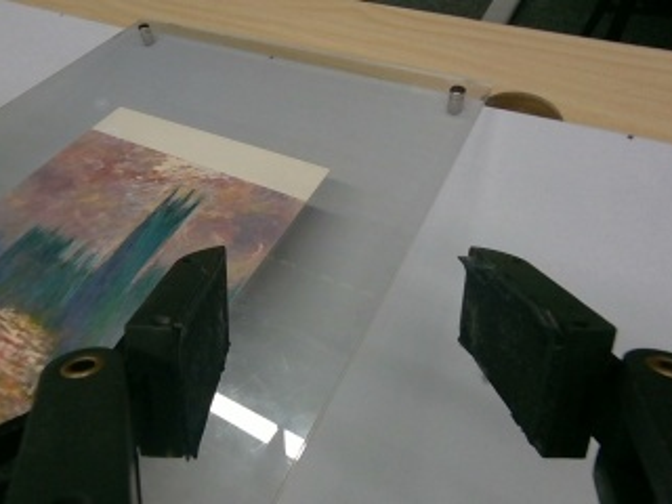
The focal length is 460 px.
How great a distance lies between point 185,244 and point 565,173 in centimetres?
17.4

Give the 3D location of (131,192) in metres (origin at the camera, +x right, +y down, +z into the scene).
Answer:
(-0.091, -0.027, 0.197)

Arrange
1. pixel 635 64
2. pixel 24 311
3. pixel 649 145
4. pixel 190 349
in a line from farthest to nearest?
pixel 635 64 → pixel 649 145 → pixel 24 311 → pixel 190 349

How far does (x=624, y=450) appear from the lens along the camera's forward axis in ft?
0.220

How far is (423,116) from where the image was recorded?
0.247 m

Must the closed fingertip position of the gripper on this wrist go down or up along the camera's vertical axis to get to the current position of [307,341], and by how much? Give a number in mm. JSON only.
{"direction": "down", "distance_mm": 31}

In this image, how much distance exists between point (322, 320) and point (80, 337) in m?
0.092

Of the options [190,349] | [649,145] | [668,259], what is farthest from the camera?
[649,145]

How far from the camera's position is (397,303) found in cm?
19.5

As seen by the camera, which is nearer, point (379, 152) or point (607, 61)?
point (379, 152)

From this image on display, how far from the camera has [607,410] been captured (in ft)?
0.231

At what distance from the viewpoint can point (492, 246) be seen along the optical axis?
203mm

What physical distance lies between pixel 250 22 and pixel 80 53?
0.416 ft

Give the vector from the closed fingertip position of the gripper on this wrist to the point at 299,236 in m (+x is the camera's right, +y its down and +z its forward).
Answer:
(-0.019, -0.014, 0.102)

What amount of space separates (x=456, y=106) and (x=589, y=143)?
0.066 m

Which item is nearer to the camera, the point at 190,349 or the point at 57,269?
the point at 190,349

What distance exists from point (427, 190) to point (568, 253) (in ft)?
0.218

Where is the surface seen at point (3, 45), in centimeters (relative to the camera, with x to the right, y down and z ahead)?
(-25.9, -16.1, 33.7)

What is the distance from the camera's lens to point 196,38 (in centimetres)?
30.6

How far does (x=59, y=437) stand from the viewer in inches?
2.02

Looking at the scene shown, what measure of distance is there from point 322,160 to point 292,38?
5.56 inches

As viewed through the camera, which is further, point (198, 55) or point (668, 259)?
point (198, 55)

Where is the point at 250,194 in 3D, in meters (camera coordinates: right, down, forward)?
(-0.036, -0.025, 0.192)

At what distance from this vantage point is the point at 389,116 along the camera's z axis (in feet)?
0.819

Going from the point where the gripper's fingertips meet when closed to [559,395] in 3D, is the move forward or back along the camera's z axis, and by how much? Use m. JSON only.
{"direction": "back", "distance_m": 0.041}

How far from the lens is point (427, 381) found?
0.178 meters

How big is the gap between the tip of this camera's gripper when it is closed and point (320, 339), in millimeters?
84
